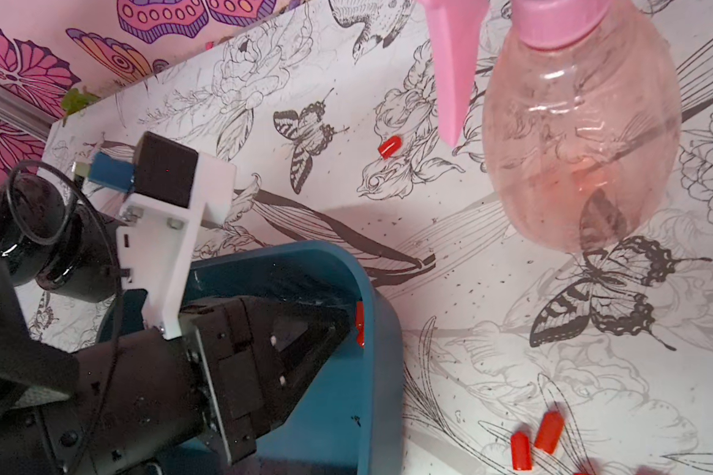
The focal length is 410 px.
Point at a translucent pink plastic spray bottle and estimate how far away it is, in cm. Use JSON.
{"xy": [584, 92], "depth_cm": 14.8}
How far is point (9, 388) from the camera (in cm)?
13.8
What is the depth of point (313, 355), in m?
0.217
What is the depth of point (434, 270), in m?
0.272
